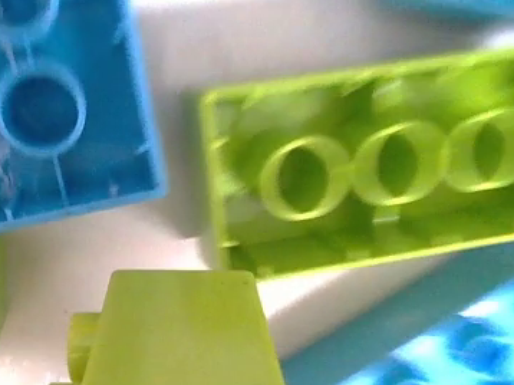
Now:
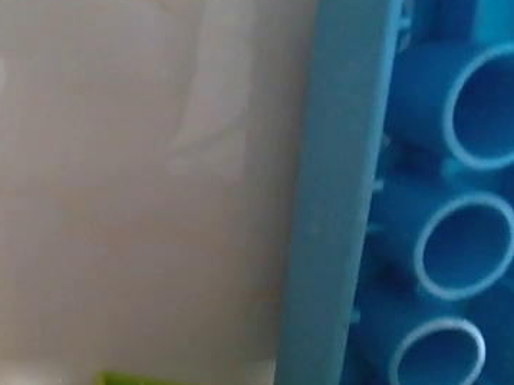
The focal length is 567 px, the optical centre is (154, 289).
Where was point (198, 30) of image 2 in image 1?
out of view
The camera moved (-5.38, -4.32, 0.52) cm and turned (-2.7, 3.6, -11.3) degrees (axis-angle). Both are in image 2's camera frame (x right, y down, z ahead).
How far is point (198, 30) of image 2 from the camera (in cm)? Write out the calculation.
Match in image 1: out of view, so can't triangulate
Depth by eye ≈ 7.3 cm
